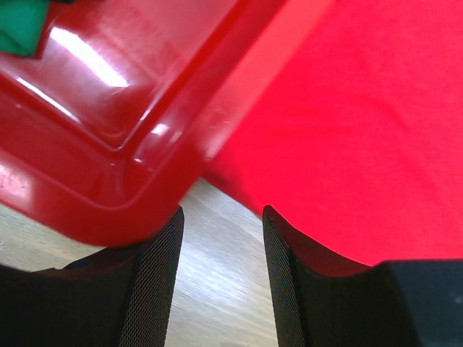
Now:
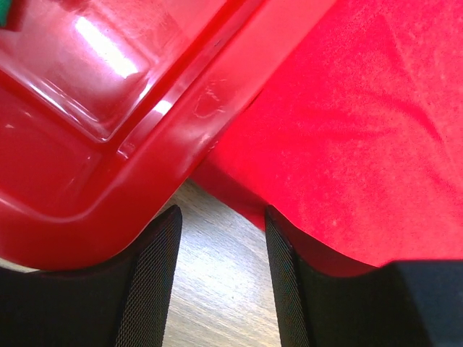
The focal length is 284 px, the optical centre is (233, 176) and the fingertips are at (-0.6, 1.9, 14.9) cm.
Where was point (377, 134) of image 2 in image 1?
[355, 128]
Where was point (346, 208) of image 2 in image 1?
[333, 194]
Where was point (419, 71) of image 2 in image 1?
[384, 72]
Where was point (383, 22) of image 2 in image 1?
[350, 32]
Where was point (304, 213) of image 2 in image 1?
[297, 199]
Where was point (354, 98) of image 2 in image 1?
[331, 98]
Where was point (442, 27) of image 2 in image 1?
[400, 34]
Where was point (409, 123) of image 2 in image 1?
[380, 116]
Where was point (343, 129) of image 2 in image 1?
[323, 125]
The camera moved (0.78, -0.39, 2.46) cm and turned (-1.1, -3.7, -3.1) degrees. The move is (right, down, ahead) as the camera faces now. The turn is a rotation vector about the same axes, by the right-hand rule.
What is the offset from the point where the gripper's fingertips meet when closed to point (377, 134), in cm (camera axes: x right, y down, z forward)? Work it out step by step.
Match in image 1: (355, 128)
Lens distortion: small
Corrected for the turn = (355, 128) rotated by (1.1, 3.7, 3.1) degrees = (381, 128)
Shift in y = 128 − 134 = -6 px, too small to triangulate
Estimated depth ≈ 17.1 cm
Right of the camera = (x − centre x) × depth / focal length = (377 − 233) × 17.1 / 284 = 8.7 cm
Down from the camera = (y − centre y) × depth / focal length = (134 − 176) × 17.1 / 284 = -2.5 cm
From the fingertips = (right, down, depth) − fingertips = (8.7, -2.5, 17.1) − (-0.6, 1.9, 14.9) = (9.3, -4.4, 2.2) cm
Between the fingers? no
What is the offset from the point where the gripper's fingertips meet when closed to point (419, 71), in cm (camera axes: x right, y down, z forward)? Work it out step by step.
Match in image 1: (384, 72)
Lens distortion: small
Corrected for the turn = (384, 72) rotated by (1.1, 3.7, 3.1) degrees = (416, 71)
Shift in x = 416 − 419 = -3 px, too small to triangulate
Estimated depth ≈ 16.8 cm
Right of the camera ≈ 11.1 cm
Down from the camera ≈ -6.4 cm
From the fingertips = (right, down, depth) − fingertips = (11.1, -6.4, 16.8) − (-0.6, 1.9, 14.9) = (11.7, -8.3, 1.9) cm
Between the fingers? no
